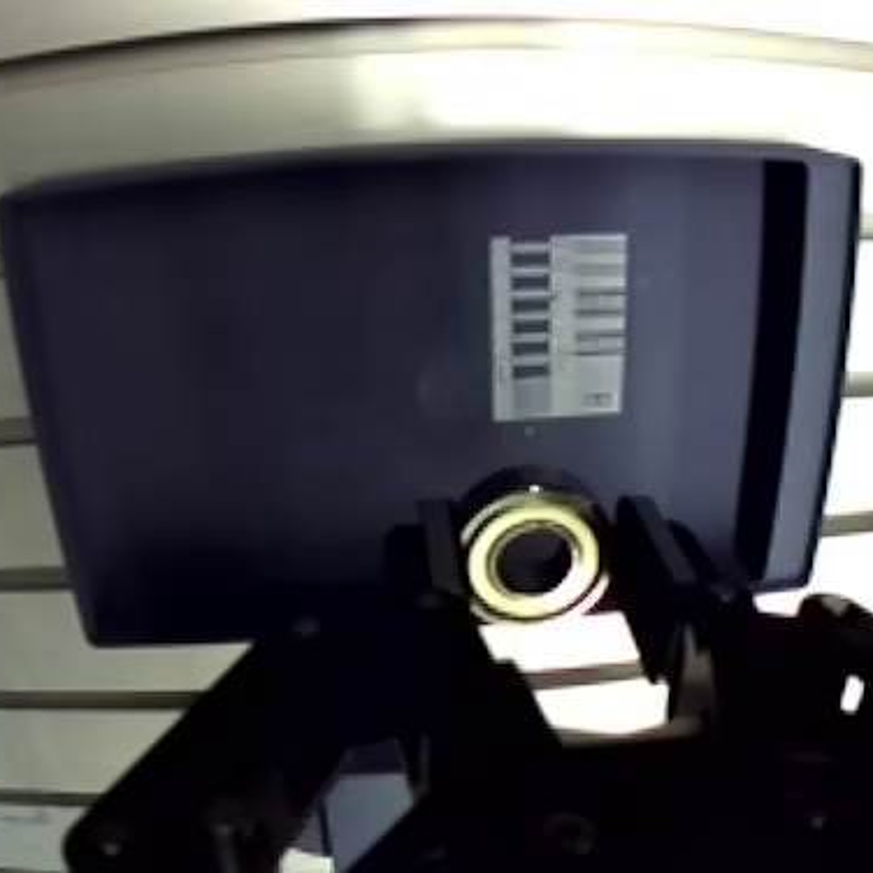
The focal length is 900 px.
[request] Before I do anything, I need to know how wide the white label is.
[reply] Approx. 0.036 meters.
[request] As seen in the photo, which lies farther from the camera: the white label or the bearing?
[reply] The white label.
